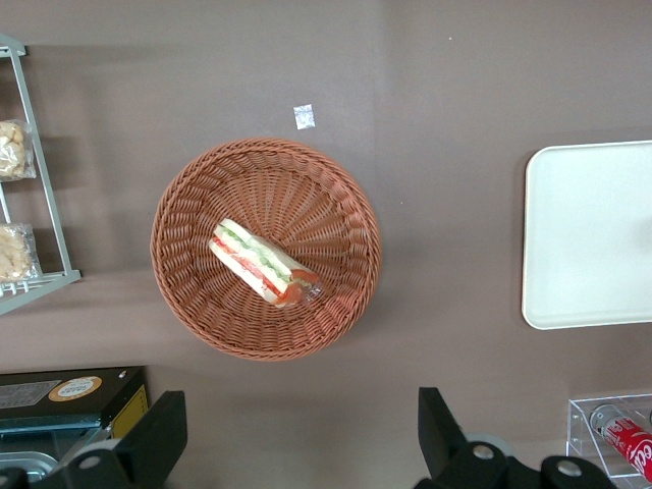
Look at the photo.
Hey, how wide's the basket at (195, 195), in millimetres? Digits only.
295
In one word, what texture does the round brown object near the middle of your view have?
woven
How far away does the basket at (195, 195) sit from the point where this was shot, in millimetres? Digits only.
519
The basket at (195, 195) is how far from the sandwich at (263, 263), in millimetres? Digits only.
143
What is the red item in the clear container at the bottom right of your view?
a Coca-Cola bottle
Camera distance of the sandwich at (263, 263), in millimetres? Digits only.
465
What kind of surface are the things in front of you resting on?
They are on a plain, smooth grey-brown surface.
